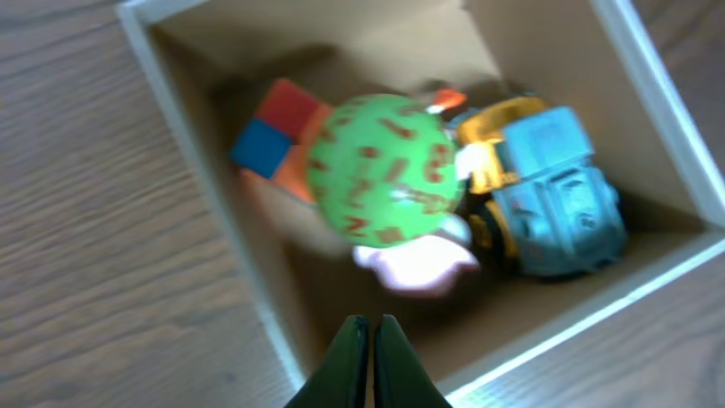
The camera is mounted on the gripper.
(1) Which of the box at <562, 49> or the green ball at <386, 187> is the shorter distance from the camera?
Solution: green ball
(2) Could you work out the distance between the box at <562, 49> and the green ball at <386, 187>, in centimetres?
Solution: 13.0
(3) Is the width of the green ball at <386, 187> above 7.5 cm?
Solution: no
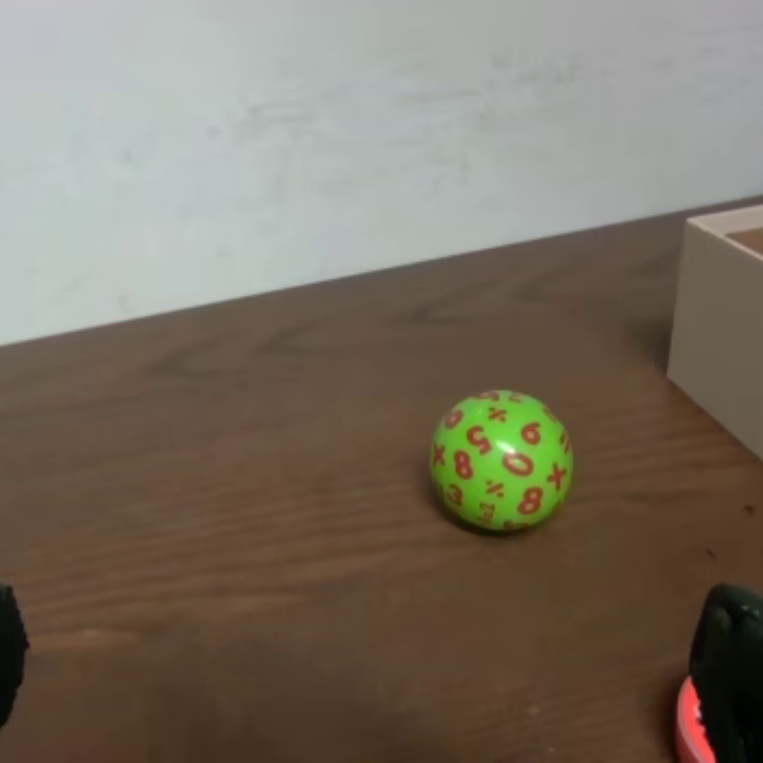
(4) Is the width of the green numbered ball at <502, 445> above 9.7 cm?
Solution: no
